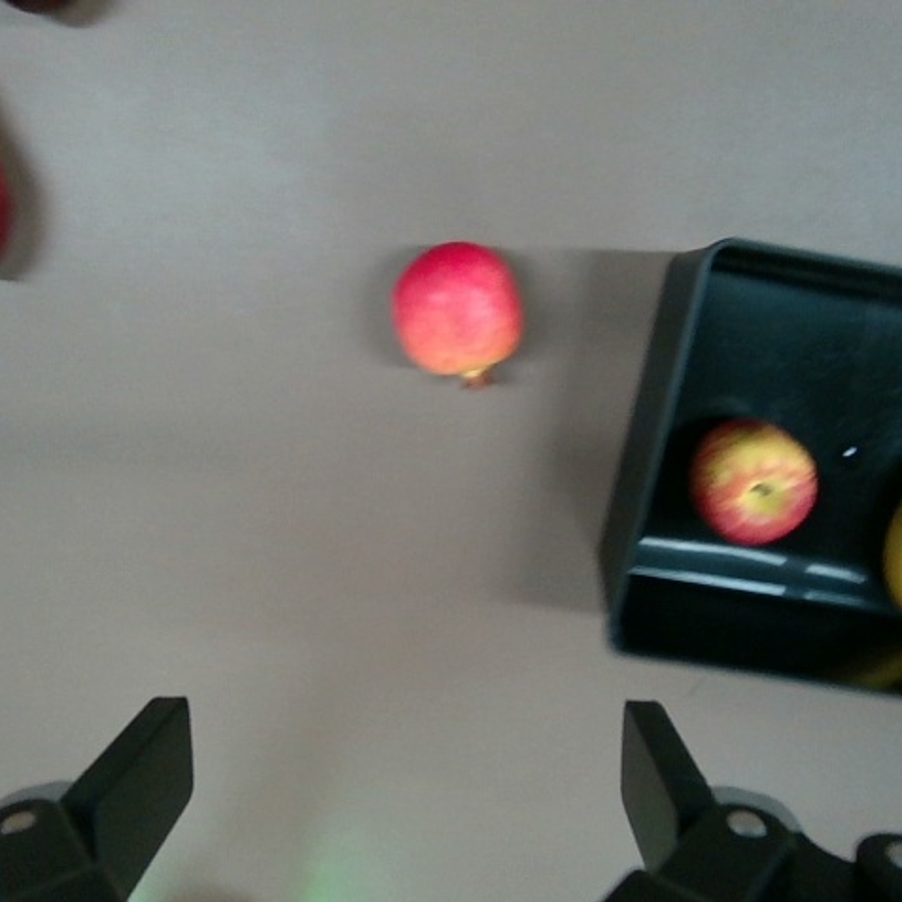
Question: To approach the red-and-yellow apple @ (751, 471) from its side facing toward the gripper, should you come in from the right or left, in the camera's view?
Answer: left

Question: If the photo were rotated 180 degrees, which side would the red-and-yellow apple end up on, right or left?
Answer: left

